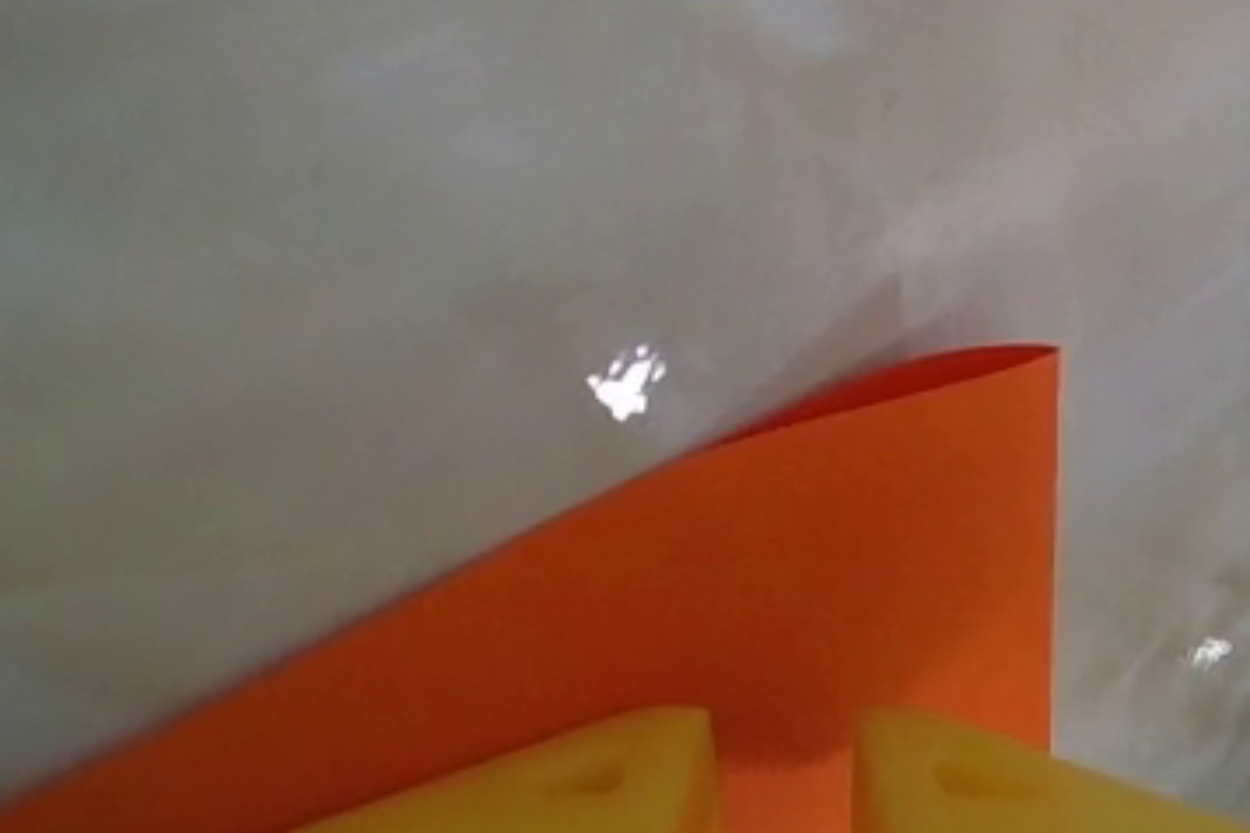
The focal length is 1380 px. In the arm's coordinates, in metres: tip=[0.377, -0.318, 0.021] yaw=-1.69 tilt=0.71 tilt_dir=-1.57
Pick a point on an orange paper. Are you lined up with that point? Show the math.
Orange paper: at (835, 561)
Going straight down, the gripper lands at: (770, 761)
Gap right in the picture ≈ 0.005 m
Gap up in the picture ≈ 0.015 m
Picture right, in the arm's axes = (cos(yaw), sin(yaw)) = (cos(-1.69), sin(-1.69)) = (-0.119, -0.993)
Picture up, in the arm's axes = (-sin(yaw), cos(yaw)) = (0.993, -0.119)
Move = gap right × picture right + gap up × picture up = 0.005 × (-0.119, -0.993) + 0.015 × (0.993, -0.119) = (0.014, -0.007) m
New position = tip + move = (0.377, -0.318) + (0.014, -0.007) = (0.391, -0.325) m
Length of the move = √(0.014² + (-0.007)²) = 0.016 m
Lined up (within 0.02 m)? 0.016 < 0.02, so yes
